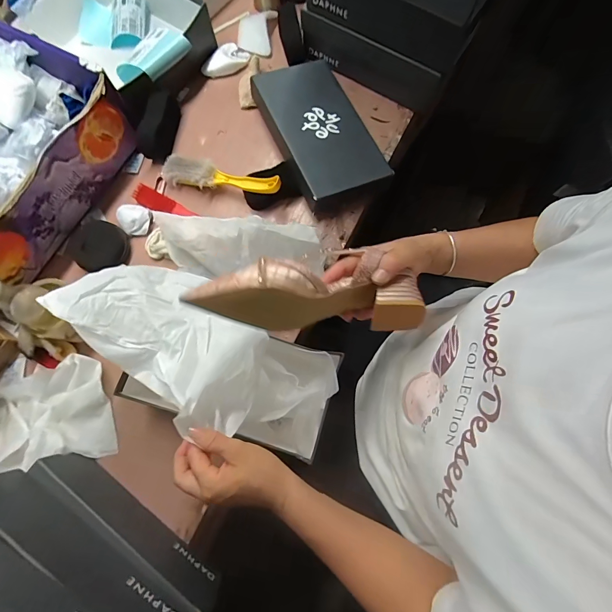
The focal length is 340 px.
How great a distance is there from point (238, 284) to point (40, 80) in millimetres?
621

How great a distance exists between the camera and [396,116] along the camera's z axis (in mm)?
685

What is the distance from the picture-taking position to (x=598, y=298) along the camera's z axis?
8.87 inches

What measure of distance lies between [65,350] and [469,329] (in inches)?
23.37

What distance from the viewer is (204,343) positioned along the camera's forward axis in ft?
1.411

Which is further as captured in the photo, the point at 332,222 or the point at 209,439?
the point at 332,222

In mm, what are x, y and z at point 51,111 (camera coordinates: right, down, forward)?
(-453, -346, 604)

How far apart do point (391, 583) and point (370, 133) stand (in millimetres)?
688

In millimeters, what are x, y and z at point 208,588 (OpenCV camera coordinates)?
(-128, 371, 446)

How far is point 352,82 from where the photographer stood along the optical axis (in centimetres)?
69.2

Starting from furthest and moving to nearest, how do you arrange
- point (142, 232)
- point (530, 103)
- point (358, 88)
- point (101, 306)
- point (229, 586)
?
point (229, 586) > point (530, 103) > point (358, 88) > point (142, 232) > point (101, 306)

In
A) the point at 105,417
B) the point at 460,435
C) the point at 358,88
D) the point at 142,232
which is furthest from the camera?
the point at 358,88

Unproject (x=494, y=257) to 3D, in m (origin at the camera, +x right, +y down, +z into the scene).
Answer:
(0.232, -0.059, 0.418)

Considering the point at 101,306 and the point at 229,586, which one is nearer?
the point at 101,306

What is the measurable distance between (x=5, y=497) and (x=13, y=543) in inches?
2.66

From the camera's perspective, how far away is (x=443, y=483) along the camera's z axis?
27.0 cm

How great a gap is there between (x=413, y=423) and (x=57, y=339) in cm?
54.3

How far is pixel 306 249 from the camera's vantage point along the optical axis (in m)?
0.520

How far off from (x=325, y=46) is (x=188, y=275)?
54.4 cm

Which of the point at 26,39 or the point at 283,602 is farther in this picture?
the point at 283,602

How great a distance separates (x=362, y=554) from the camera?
1.129ft

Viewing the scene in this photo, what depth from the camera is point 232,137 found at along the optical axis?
0.677 m

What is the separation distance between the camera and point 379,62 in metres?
0.645
